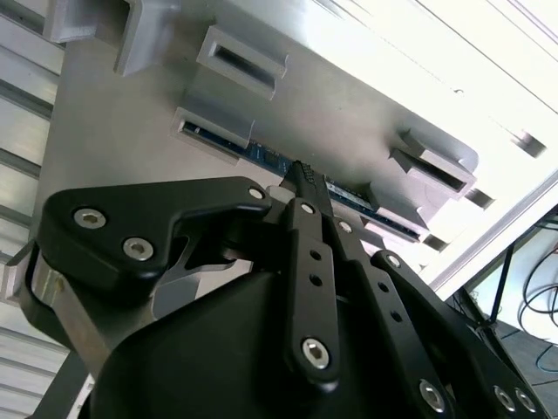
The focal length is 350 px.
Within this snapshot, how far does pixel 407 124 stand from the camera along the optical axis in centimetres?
18.1

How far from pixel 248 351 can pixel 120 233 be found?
38mm

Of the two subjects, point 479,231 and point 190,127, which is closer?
point 190,127

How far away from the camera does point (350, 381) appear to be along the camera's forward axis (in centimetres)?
7.0

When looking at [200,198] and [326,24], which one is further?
[326,24]

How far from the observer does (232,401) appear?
0.188 ft

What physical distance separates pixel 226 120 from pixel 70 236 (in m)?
0.109

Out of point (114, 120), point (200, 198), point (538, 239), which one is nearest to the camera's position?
point (200, 198)

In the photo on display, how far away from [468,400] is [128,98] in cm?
18.2

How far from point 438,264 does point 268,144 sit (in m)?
0.148

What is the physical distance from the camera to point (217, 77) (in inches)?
6.59

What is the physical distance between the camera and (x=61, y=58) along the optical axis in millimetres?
169

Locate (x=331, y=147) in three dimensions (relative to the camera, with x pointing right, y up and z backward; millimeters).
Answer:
(29, 32, -187)

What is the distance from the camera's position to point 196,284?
9.26 inches

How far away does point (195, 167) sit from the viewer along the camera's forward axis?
0.193m

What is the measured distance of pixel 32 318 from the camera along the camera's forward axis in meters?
0.085

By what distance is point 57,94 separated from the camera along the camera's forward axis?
17.3cm

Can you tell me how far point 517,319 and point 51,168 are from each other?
5.149 ft

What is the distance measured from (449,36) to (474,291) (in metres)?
1.240

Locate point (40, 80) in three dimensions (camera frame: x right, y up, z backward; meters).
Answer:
(-0.121, 0.064, -0.174)

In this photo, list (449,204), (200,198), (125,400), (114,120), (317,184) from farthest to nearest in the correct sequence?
(449,204)
(114,120)
(317,184)
(200,198)
(125,400)

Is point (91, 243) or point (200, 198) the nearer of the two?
point (91, 243)

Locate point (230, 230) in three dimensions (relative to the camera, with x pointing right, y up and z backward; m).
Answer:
(-0.015, -0.007, -0.111)
